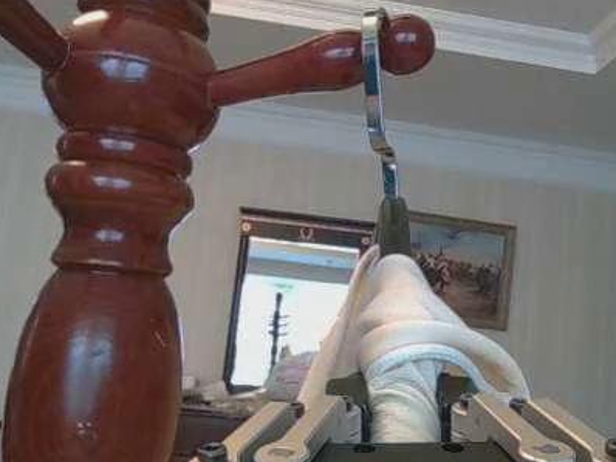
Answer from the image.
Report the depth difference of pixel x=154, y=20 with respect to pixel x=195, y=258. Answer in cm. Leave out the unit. -302
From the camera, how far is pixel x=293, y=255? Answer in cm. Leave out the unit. 332
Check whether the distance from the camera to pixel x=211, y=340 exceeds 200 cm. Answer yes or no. yes
